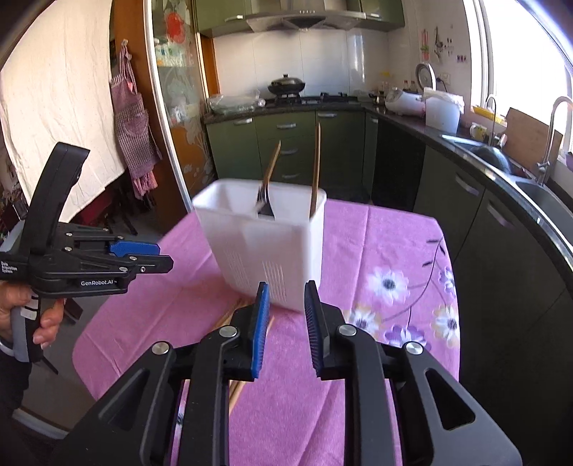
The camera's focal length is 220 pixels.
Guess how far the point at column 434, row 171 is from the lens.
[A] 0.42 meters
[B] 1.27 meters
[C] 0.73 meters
[C] 0.73 meters
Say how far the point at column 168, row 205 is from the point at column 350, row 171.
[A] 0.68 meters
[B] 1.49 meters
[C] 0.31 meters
[B] 1.49 meters
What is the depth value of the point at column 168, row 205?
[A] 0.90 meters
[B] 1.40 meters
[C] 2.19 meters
[B] 1.40 meters
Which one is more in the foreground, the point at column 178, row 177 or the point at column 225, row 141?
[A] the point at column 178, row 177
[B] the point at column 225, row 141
[A] the point at column 178, row 177
